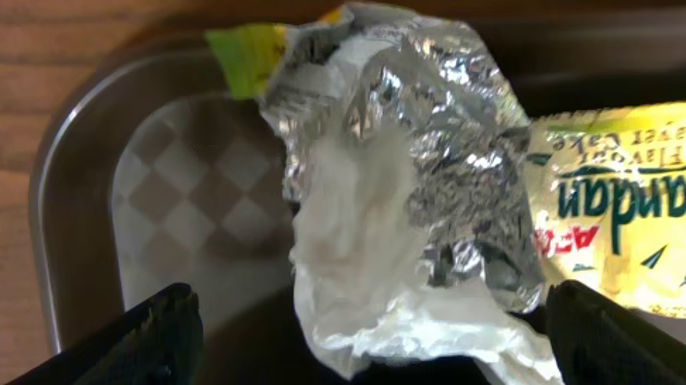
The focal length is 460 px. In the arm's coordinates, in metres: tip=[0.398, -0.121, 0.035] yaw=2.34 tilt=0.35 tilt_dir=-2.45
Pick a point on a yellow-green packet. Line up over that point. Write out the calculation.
Yellow-green packet: at (669, 189)
Spot straight below the gripper: (365, 308)
Offset right in the picture ≈ 0.080 m
Offset up in the picture ≈ 0.020 m
Picture right, in the arm's axes = (cos(yaw), sin(yaw)) = (cos(2.34), sin(2.34)) = (-0.696, 0.718)
Picture up, in the arm's axes = (-sin(yaw), cos(yaw)) = (-0.718, -0.696)
Move = offset right * picture right + offset up * picture up = 0.080 * (-0.696, 0.718) + 0.020 * (-0.718, -0.696) = (-0.070, 0.044) m
Goal = tip + move = (0.398, -0.121) + (-0.070, 0.044) = (0.328, -0.077) m
Distance to move = sqrt((-0.070)^2 + 0.044^2) = 0.083 m
Already lined up (within 0.02 m)? 0.083 >= 0.02, so no
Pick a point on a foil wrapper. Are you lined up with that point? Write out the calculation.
Foil wrapper: at (384, 66)
Spot straight below the gripper: (365, 308)
Offset right in the picture ≈ 0.003 m
Offset up in the picture ≈ 0.050 m
Picture right, in the arm's axes = (cos(yaw), sin(yaw)) = (cos(2.34), sin(2.34)) = (-0.696, 0.718)
Picture up, in the arm's axes = (-sin(yaw), cos(yaw)) = (-0.718, -0.696)
Move = offset right * picture right + offset up * picture up = 0.003 * (-0.696, 0.718) + 0.050 * (-0.718, -0.696) = (-0.038, -0.033) m
Goal = tip + move = (0.398, -0.121) + (-0.038, -0.033) = (0.360, -0.154) m
Distance to move = sqrt((-0.038)^2 + (-0.033)^2) = 0.050 m
Lined up (within 0.02 m)? 0.050 >= 0.02, so no
